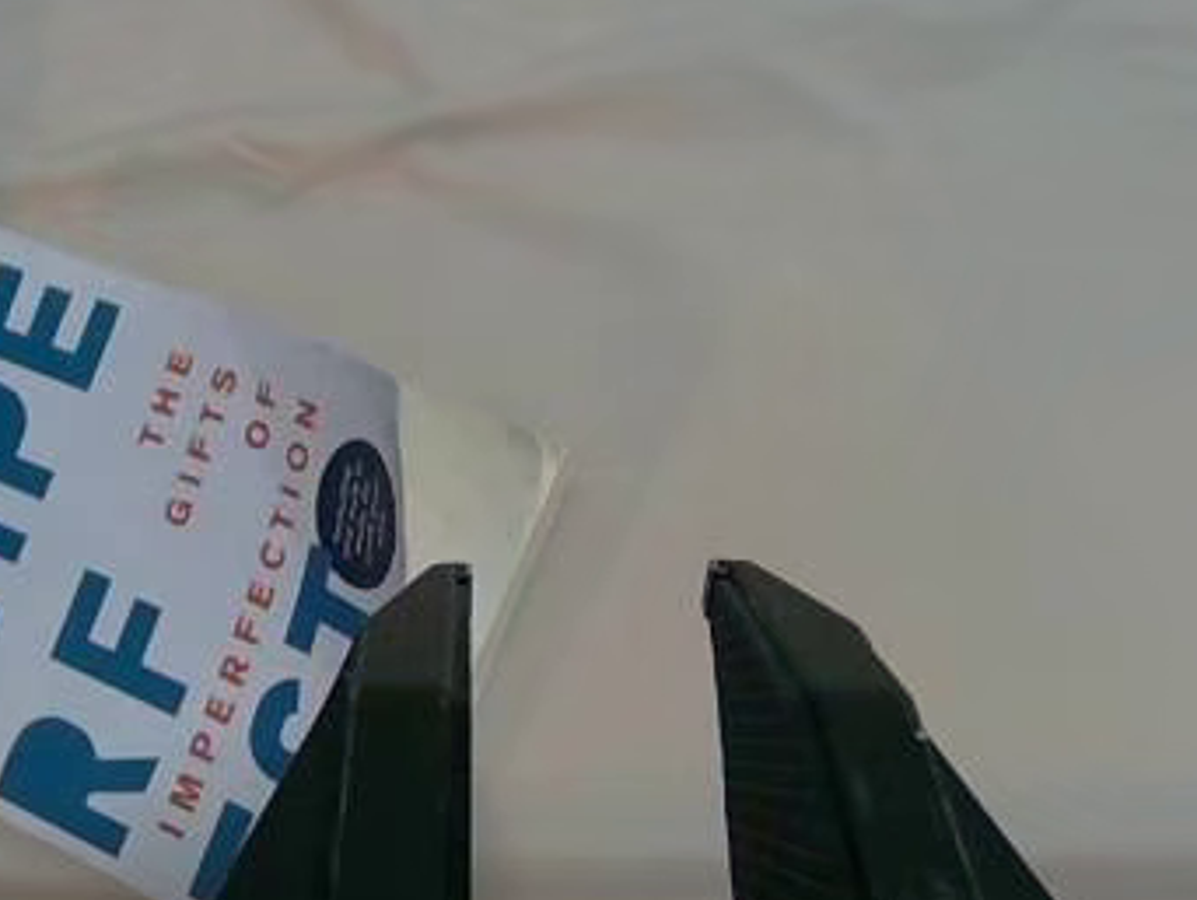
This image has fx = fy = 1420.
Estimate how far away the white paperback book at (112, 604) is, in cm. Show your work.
True size ≈ 14.4 cm
Edge pixels: (15, 825), (242, 312)
Size in pixels = √((242 - 15)² + (825 - 312)²) = 561 px
Depth = focal length · true size / size in pixels = 1420 · 14.4 / 561 = 36.4 cm
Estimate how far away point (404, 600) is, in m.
0.101
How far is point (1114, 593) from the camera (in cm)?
34.6
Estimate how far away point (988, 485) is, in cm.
36.1
